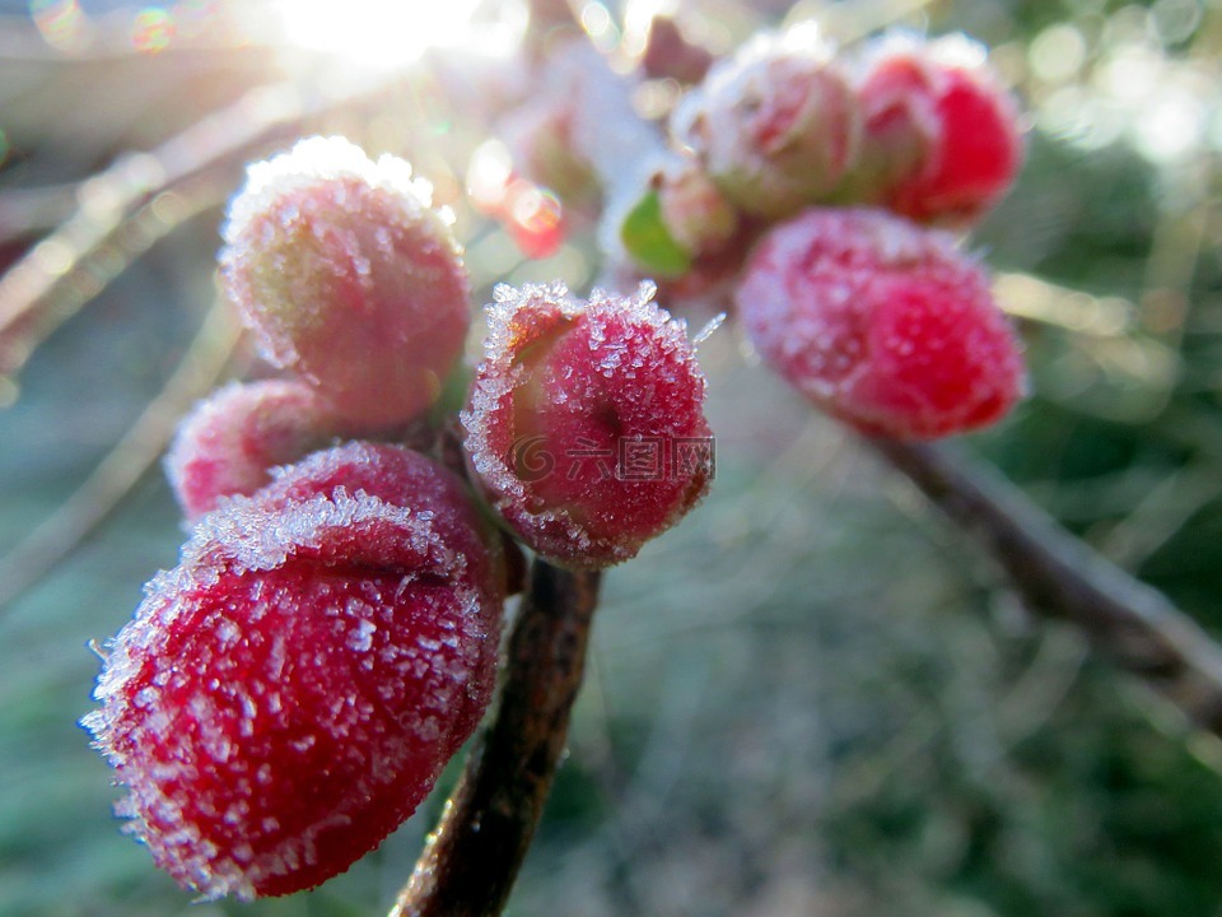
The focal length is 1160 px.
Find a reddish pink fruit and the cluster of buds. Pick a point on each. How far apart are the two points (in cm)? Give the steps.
Reddish pink fruit: at (301, 673), depth ≈ 3.4 cm
Cluster of buds: at (368, 526), depth ≈ 3.8 cm
Difference across the image ≈ 0.4 cm
Depth difference = 3.8 - 3.4 = 0.4 cm
Total distance = sqrt(difference across the image^2 + depth difference^2) = sqrt(0.4^2 + 0.4^2) = 0.6 cm
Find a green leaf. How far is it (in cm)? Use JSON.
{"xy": [653, 240], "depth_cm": 5.8}
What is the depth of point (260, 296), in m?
0.044
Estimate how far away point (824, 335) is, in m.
0.051
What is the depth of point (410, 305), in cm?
4.5
